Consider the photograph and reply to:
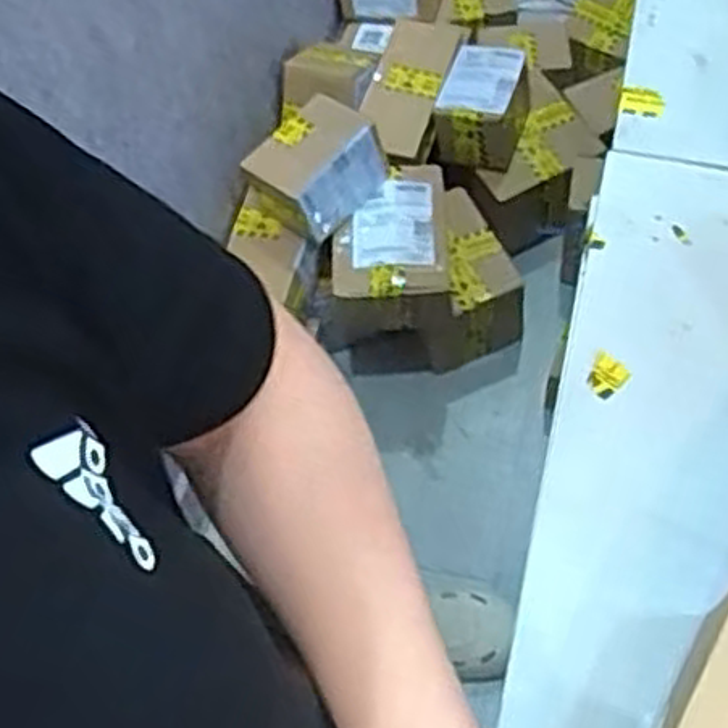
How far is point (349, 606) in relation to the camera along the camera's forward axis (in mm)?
401

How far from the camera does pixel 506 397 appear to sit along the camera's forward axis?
1.528 m

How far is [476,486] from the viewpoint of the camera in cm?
150.2

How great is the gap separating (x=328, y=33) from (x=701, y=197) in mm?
1082

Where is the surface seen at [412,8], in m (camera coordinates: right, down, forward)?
(0.081, -0.581, 1.631)

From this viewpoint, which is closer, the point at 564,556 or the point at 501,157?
the point at 564,556

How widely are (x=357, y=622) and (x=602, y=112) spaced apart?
51.95 inches

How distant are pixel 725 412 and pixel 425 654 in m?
0.345

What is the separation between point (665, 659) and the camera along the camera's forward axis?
23.16 inches

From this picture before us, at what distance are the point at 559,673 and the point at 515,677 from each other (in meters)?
0.026

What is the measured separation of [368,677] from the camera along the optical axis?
0.402 m

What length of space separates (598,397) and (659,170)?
8.00 inches

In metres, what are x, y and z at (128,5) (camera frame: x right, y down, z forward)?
(-0.228, -0.352, 1.006)

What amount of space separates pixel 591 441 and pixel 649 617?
120 mm

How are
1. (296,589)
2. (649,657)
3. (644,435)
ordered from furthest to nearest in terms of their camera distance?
(644,435), (649,657), (296,589)

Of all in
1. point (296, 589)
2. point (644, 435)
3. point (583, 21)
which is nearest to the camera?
point (296, 589)

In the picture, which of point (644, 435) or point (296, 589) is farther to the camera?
point (644, 435)

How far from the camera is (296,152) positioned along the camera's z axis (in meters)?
1.339

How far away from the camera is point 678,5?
2.758 ft

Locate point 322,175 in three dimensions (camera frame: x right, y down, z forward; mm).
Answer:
(-51, -244, 1308)

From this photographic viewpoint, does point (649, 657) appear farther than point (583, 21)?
No

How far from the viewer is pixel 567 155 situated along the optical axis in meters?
1.518

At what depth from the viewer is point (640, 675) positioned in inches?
23.19
